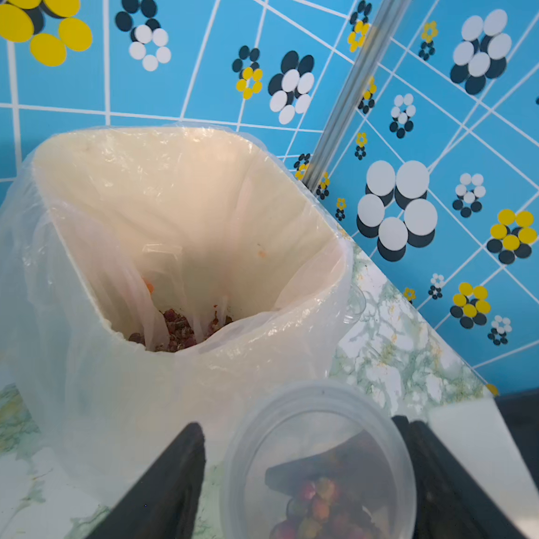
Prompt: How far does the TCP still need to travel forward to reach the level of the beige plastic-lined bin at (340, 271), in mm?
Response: Around 174 millimeters

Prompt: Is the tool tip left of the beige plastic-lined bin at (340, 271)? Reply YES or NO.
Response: YES

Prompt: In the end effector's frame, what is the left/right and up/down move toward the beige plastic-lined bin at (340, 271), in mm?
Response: 36 millimeters to the right, 40 millimeters down

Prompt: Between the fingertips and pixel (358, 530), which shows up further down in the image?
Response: Pixel (358, 530)

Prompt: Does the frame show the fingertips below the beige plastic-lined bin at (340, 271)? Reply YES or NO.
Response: YES

